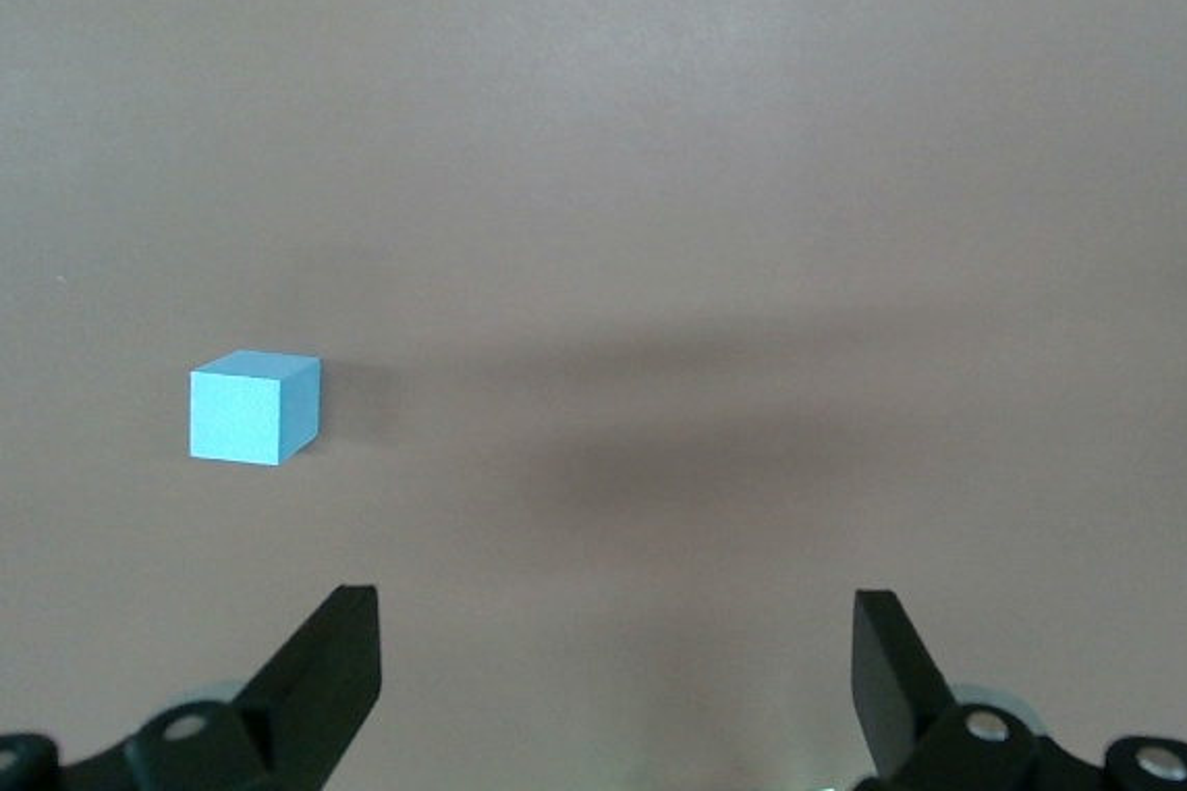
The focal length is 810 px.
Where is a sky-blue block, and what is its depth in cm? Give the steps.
Location: (252, 397)
Edge pixels: (256, 351), (256, 461)
Size in the image = 461 - 351 = 110 px
True size ≈ 7.9 cm
Distance from the camera = focal length · true size / size in the image = 810 · 7.9 / 110 = 58.2 cm
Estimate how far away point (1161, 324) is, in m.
0.57
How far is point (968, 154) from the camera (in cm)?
54.9
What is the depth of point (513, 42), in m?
0.54
